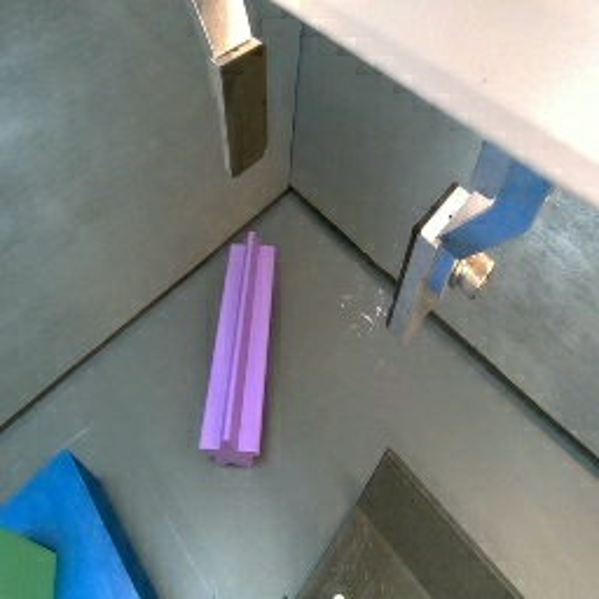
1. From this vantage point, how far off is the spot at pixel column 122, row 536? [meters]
I'd say 0.24 metres.
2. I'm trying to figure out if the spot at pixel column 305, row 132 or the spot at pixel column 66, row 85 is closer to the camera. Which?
Going with the spot at pixel column 66, row 85.
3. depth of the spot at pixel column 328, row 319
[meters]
Roughly 0.34 metres.
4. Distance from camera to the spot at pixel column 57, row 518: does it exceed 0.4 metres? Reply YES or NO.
NO
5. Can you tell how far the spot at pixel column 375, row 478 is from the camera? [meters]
The camera is 0.25 metres from the spot at pixel column 375, row 478.
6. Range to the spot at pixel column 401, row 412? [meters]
Somewhere near 0.30 metres.
